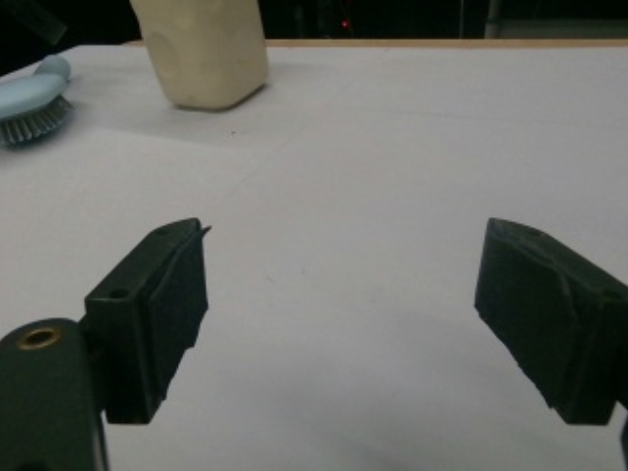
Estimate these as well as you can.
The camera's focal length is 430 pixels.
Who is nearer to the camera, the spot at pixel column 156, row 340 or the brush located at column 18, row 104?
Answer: The spot at pixel column 156, row 340 is in front.
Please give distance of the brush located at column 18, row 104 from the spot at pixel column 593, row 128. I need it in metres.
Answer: Estimated: 0.410 m.
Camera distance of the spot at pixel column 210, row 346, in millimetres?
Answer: About 170 mm.
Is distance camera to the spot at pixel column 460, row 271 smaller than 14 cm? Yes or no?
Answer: no
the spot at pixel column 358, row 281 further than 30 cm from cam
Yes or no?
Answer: no
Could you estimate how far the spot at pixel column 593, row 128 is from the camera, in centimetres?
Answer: Maybe 26.2 cm.
